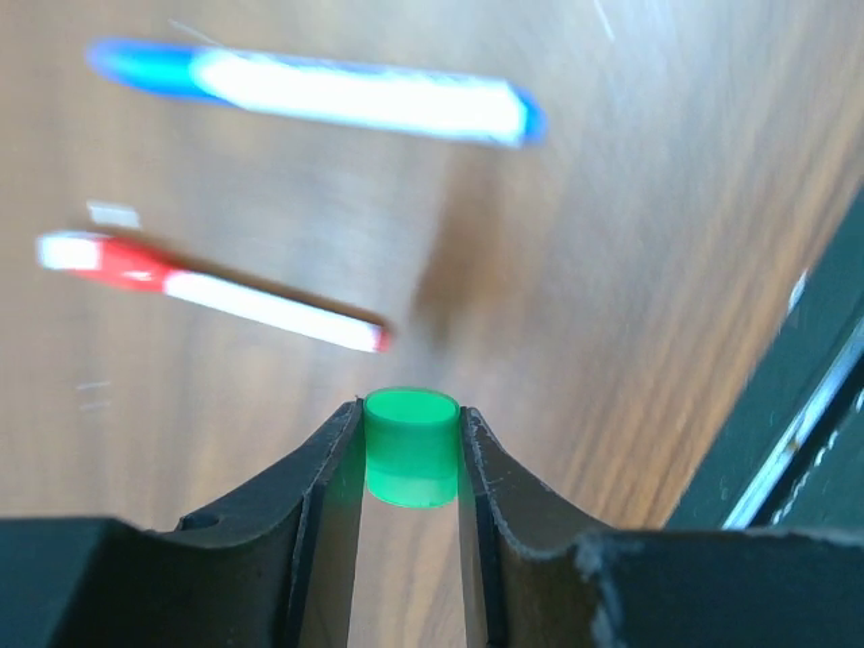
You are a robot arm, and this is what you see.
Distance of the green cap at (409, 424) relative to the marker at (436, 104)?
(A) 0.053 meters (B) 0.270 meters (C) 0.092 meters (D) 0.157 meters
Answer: (C)
